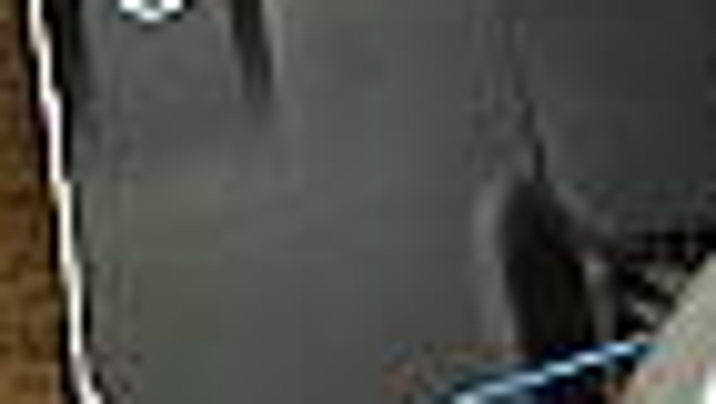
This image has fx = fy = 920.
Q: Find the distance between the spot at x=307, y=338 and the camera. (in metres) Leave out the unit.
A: 0.418
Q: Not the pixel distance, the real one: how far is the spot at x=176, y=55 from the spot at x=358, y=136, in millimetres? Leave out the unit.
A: 94
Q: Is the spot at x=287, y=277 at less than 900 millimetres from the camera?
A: yep
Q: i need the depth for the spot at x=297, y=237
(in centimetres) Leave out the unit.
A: 42.9
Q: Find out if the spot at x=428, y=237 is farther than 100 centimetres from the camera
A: nope
